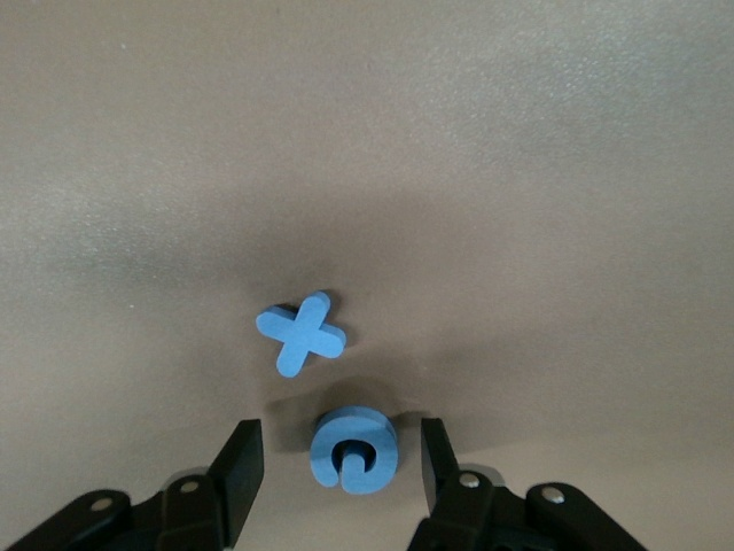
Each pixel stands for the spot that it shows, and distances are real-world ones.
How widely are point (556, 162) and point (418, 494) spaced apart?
0.13 m

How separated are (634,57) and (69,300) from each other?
0.658ft

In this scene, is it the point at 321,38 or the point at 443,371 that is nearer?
the point at 321,38

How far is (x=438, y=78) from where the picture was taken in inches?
5.28

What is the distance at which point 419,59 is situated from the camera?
0.437 feet

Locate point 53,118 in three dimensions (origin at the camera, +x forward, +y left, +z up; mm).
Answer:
(141, 102, 51)

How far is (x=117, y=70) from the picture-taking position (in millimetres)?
137

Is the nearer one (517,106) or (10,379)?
(517,106)

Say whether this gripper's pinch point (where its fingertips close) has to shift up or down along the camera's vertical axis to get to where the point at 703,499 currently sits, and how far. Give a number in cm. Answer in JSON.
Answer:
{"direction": "down", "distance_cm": 2.3}

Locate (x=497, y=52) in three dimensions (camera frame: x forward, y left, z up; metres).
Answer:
(0.132, -0.038, 0.067)

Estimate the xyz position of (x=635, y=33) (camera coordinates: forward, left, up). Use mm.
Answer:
(130, -79, 72)

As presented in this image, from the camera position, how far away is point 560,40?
131 millimetres

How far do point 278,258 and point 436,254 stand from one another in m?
0.05

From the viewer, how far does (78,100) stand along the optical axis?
0.14 m

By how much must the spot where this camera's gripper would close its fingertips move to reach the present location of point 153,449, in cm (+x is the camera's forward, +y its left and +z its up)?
(0.4, 7.2, -0.6)

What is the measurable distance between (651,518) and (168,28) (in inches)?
9.43

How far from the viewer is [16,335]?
15.9 cm

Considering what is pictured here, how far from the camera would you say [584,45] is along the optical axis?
13.1cm

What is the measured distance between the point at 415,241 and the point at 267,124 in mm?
60

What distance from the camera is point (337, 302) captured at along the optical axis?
151 mm

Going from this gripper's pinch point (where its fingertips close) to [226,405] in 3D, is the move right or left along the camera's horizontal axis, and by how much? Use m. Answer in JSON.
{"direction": "left", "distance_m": 0.042}

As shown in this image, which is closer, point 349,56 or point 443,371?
point 349,56

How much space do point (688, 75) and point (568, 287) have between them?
0.236 ft

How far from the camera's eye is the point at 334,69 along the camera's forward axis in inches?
5.30

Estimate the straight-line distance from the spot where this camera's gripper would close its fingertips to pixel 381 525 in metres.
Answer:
0.04
